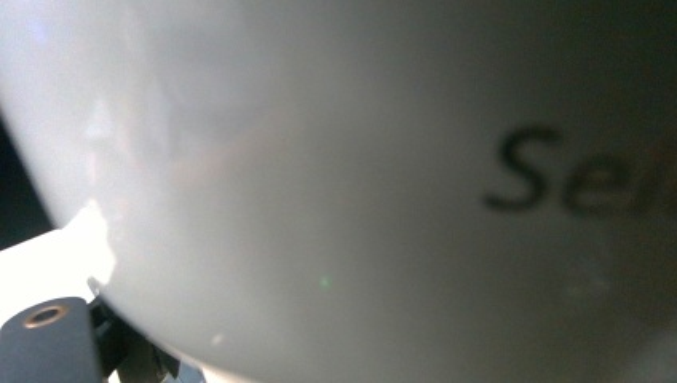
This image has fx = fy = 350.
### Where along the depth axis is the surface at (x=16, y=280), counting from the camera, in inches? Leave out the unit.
14.2

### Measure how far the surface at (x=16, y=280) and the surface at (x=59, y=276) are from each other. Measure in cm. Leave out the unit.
4.1

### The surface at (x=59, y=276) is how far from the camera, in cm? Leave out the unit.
36.4

